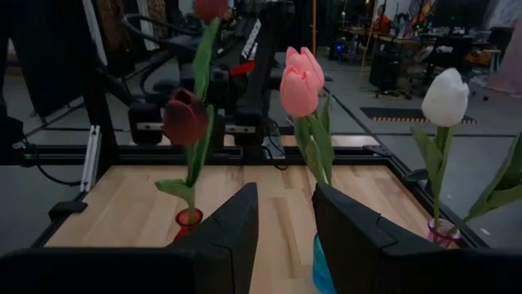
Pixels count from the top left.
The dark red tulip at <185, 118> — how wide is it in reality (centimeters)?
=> Roughly 3.1 cm
